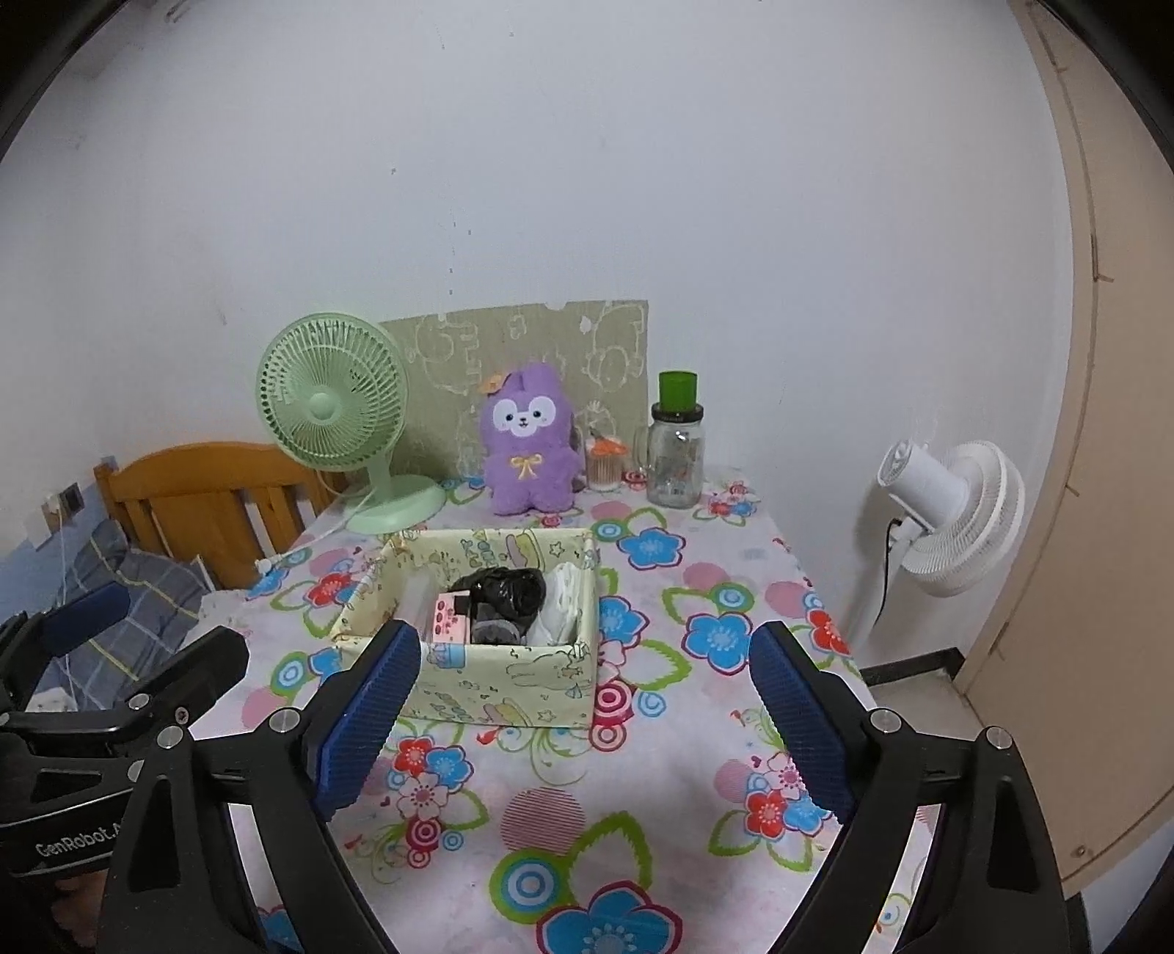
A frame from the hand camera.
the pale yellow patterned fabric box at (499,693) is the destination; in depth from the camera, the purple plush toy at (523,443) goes closer
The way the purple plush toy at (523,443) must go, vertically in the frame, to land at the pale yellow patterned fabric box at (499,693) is down.
